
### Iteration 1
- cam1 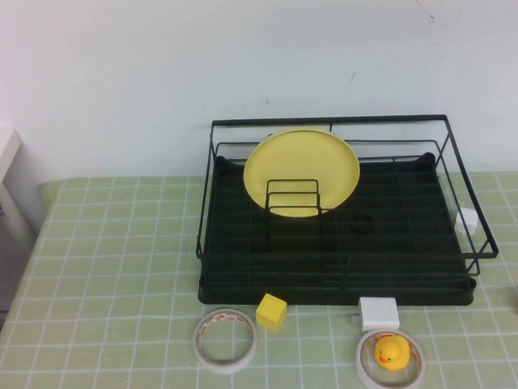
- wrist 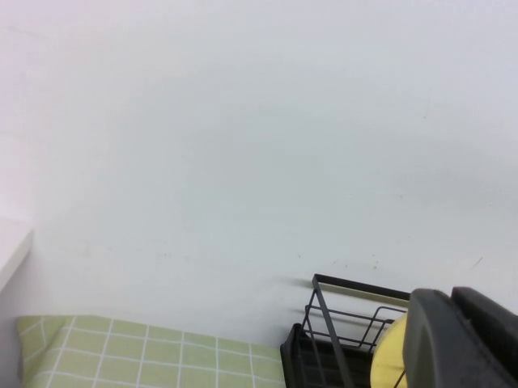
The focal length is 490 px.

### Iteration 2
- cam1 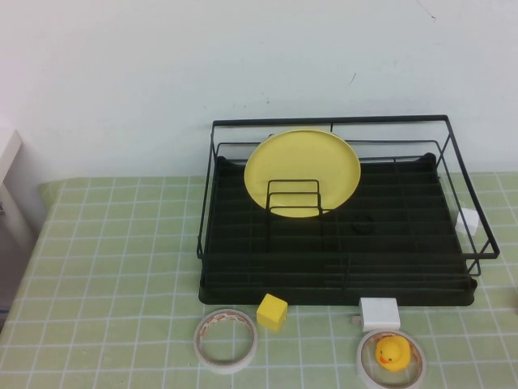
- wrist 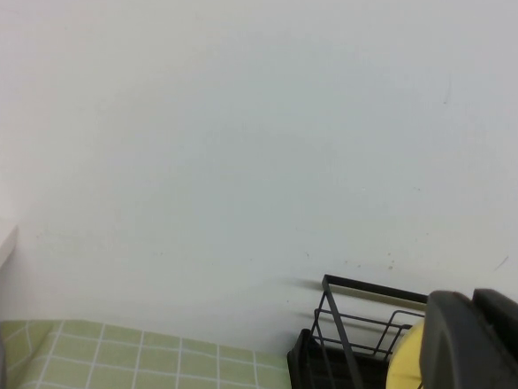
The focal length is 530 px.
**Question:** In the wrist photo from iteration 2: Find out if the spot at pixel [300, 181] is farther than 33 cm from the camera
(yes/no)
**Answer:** yes

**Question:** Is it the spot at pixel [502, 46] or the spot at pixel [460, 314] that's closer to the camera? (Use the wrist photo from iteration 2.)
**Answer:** Measured from the camera, the closer of the spot at pixel [502, 46] and the spot at pixel [460, 314] is the spot at pixel [460, 314].

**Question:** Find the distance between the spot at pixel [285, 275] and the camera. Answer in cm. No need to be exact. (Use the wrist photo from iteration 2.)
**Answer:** The z-distance from the camera to the spot at pixel [285, 275] is 70 cm.

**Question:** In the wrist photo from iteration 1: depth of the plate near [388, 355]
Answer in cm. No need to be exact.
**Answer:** The range from the camera to the plate near [388, 355] is 56 cm.

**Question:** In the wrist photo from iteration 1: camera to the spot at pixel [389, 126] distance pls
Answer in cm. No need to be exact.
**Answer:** From the lens, the spot at pixel [389, 126] is about 61 cm away.

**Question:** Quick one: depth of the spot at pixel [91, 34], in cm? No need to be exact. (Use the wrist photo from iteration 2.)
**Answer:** Seen from the camera, the spot at pixel [91, 34] lies at a depth of 56 cm.

